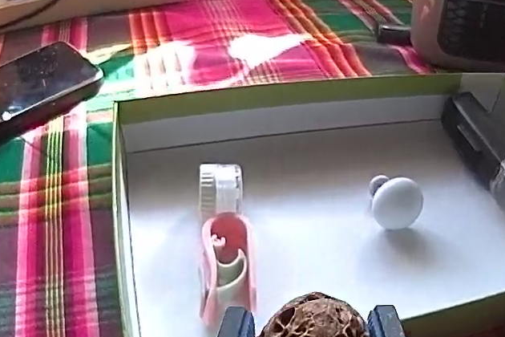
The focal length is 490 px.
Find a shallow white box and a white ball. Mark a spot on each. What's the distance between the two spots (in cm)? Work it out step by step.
Shallow white box: pixel (309, 130), depth ≈ 28.3 cm
White ball: pixel (397, 202), depth ≈ 22.7 cm
Gap in the image plane ≈ 5.8 cm
Depth gap = 28.3 − 22.7 = 5.6 cm
Distance = √(gap in the image plane² + depth gap²) = √(5.8² + 5.6²) = 8.1 cm
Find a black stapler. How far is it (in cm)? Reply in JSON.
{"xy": [482, 144], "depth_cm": 26.0}
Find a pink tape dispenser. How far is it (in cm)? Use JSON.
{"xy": [224, 267], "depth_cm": 19.6}
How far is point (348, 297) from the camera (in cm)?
20.9
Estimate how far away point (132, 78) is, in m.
0.307
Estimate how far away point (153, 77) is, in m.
0.310
